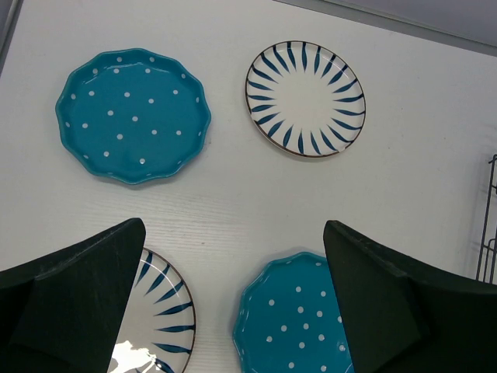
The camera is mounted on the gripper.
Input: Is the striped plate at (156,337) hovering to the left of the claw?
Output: Yes
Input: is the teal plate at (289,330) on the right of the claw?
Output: Yes
